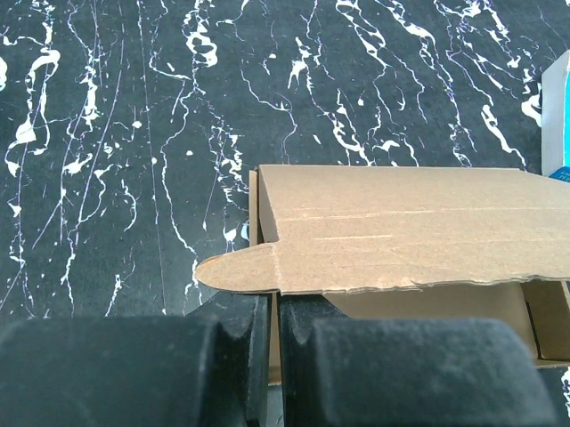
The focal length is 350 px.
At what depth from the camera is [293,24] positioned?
337 millimetres

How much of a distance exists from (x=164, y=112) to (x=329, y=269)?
0.756 ft

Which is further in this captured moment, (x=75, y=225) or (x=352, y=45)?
(x=352, y=45)

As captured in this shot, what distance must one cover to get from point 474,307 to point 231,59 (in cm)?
28.0

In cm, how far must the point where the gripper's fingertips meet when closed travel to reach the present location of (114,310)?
12.9

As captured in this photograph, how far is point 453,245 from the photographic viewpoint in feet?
0.376

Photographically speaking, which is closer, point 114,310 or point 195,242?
point 114,310

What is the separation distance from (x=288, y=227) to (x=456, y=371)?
10.1 cm

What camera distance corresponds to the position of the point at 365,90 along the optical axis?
12.35 inches

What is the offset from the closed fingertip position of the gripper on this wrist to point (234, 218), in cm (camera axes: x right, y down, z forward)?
(-3.0, -1.7, 10.2)

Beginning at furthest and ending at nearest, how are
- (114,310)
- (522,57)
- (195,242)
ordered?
(522,57) > (195,242) > (114,310)

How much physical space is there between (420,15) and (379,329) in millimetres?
423

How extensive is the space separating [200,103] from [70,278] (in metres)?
0.163

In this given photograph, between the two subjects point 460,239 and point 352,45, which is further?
point 352,45

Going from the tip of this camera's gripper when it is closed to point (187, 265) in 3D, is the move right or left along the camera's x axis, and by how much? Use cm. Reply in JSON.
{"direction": "left", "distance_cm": 5.9}

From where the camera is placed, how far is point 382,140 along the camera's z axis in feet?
0.966

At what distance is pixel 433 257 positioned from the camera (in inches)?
4.17

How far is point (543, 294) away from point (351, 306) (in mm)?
133

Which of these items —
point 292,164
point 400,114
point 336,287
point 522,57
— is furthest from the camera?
point 522,57

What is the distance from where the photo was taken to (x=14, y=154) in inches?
9.87

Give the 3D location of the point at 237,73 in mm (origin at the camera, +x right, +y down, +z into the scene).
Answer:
(-36, -125, 304)

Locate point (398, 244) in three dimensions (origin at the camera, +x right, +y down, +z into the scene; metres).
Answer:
(0.039, 0.009, 0.115)

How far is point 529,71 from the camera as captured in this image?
350 millimetres

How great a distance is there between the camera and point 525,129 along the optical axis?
319mm

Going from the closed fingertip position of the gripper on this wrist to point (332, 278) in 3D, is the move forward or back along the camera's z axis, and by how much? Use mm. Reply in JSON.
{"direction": "back", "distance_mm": 53}

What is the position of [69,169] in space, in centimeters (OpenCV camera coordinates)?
(-15.1, -3.4, 25.1)

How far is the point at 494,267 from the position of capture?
0.102 metres
